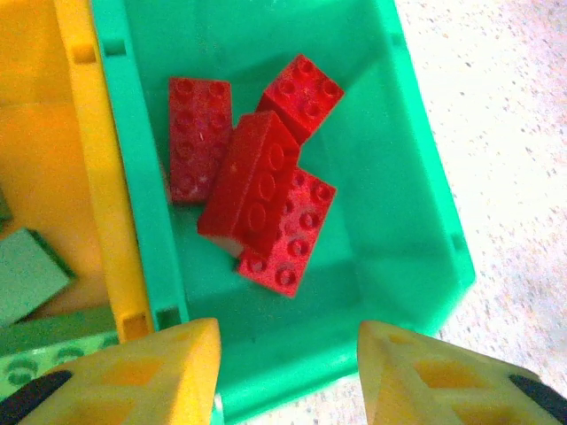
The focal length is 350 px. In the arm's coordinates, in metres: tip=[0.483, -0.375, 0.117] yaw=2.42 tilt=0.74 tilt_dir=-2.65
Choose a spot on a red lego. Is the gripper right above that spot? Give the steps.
Red lego: pixel (199, 102)
Where the gripper would land: (234, 312)
Error right in the picture ≈ -0.025 m
Error up in the picture ≈ 0.106 m
Picture right, in the arm's axes = (cos(yaw), sin(yaw)) = (cos(2.42), sin(2.42)) = (-0.751, 0.661)
Picture up, in the arm's axes = (-sin(yaw), cos(yaw)) = (-0.661, -0.751)
Move = error right × picture right + error up × picture up = -0.025 × (-0.751, 0.661) + 0.106 × (-0.661, -0.751) = (-0.051, -0.096) m
Target = tip + move = (0.483, -0.375) + (-0.051, -0.096) = (0.432, -0.471) m
Distance to move = √((-0.051)² + (-0.096)²) = 0.109 m
Lined up (within 0.02 m)? 0.109 ≥ 0.02, so no
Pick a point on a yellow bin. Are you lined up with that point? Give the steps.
Yellow bin: pixel (62, 174)
Where the gripper would land: (234, 312)
Error right in the picture ≈ -0.089 m
Error up in the picture ≈ 0.067 m
Picture right, in the arm's axes = (cos(yaw), sin(yaw)) = (cos(2.42), sin(2.42)) = (-0.751, 0.661)
Picture up, in the arm's axes = (-sin(yaw), cos(yaw)) = (-0.661, -0.751)
Move = error right × picture right + error up × picture up = -0.089 × (-0.751, 0.661) + 0.067 × (-0.661, -0.751) = (0.023, -0.109) m
Target = tip + move = (0.483, -0.375) + (0.023, -0.109) = (0.506, -0.484) m
Distance to move = √(0.023² + (-0.109)²) = 0.111 m
Lined up (within 0.02 m)? 0.111 ≥ 0.02, so no
